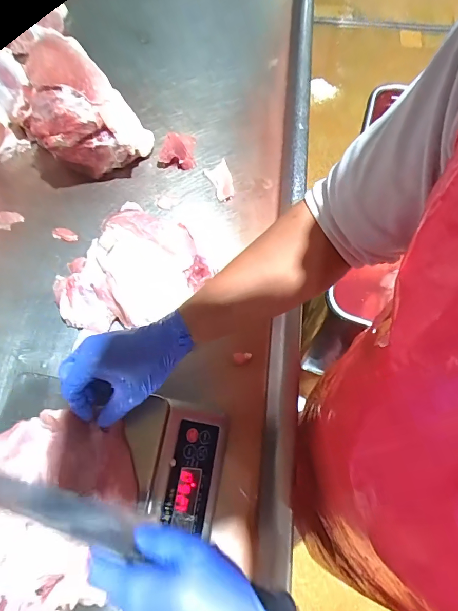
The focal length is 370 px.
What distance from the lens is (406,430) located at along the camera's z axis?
0.216 meters

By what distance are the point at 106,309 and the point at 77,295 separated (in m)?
0.053

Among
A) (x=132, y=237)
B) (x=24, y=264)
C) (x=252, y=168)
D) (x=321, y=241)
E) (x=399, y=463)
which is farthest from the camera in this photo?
(x=252, y=168)

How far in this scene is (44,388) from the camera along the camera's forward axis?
42.1cm

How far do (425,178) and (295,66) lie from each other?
66.3 cm

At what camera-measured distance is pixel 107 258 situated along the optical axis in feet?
1.783

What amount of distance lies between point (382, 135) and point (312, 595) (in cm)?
127.8

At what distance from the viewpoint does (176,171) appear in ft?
2.167

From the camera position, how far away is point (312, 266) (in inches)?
14.62

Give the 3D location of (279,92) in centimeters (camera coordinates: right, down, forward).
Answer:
(10.4, -43.9, 75.7)

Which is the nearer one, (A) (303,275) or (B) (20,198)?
(A) (303,275)

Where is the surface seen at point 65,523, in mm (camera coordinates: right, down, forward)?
(-131, 175, 295)

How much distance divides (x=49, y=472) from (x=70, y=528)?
72 mm

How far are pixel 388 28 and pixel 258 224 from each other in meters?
1.882

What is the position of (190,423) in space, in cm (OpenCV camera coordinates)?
(-4.8, 14.7, 45.6)

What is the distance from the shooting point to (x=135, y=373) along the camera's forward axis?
363 millimetres

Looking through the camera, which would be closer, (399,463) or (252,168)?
(399,463)

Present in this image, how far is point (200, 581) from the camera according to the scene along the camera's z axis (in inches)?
9.61

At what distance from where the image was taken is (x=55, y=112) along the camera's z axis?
1.784 feet

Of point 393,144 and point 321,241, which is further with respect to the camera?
point 321,241

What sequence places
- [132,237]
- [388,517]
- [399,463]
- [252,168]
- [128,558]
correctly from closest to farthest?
1. [399,463]
2. [388,517]
3. [128,558]
4. [132,237]
5. [252,168]

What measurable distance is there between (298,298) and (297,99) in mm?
506

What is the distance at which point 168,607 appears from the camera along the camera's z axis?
0.785ft
